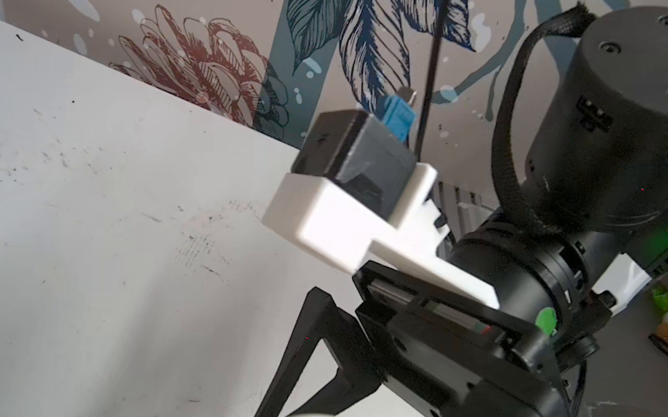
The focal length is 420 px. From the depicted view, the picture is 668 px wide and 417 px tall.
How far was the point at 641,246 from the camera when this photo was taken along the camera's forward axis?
229 mm

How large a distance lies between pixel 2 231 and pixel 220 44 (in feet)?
1.20

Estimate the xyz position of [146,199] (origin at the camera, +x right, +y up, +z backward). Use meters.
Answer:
(-0.206, 0.008, -0.452)

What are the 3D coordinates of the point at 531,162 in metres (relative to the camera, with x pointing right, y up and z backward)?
(0.089, 0.019, -0.200)

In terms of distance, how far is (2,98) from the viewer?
1.543 ft

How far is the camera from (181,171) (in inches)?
19.70

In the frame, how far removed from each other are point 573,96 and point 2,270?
41.9 centimetres

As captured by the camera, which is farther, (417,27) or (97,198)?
(417,27)

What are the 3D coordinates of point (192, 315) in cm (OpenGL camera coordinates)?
(-13.2, -9.3, -37.8)

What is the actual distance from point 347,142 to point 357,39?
0.49 meters

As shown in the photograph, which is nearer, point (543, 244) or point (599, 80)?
point (599, 80)

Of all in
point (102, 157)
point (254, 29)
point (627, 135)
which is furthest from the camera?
point (254, 29)

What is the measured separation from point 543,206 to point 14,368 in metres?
0.36

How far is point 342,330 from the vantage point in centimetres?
21.7

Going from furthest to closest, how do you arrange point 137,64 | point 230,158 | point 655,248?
1. point 137,64
2. point 230,158
3. point 655,248

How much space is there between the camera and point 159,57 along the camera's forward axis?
2.074 ft

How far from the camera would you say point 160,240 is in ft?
1.39

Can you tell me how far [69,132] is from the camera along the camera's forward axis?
47.5cm

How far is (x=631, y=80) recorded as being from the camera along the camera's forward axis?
0.15m

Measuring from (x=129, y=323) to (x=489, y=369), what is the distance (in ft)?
1.03

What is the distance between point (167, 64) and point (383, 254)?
1.967 ft

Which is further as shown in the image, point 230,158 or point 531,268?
point 230,158

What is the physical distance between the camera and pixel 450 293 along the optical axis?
17.1 cm
